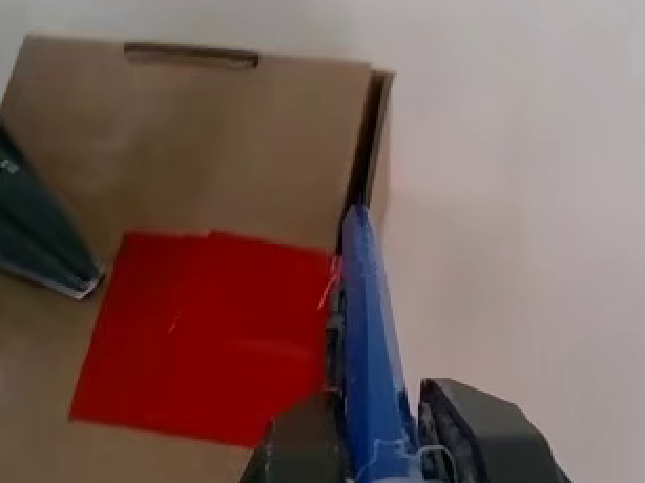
**Question:** Quick sanity check: the slim blue pen-shaped cutter at (372, 358) more than 20 centimeters out from the camera? Return a boolean.
**Answer:** false

**Question:** I want to know how far pixel (150, 164) is from the camera. Reply in plain English.
**Answer:** Looking through the camera, pixel (150, 164) is about 19.0 centimeters away.

**Question:** Pixel (139, 259) is how far from the camera? Reply in plain English.
**Answer:** Along the camera's viewing axis, pixel (139, 259) is 17.9 centimeters out.

**Question:** Work out how far pixel (85, 114) is from the camera's viewpoint. Reply in plain English.
**Answer:** Pixel (85, 114) is at a depth of 19.9 centimeters.

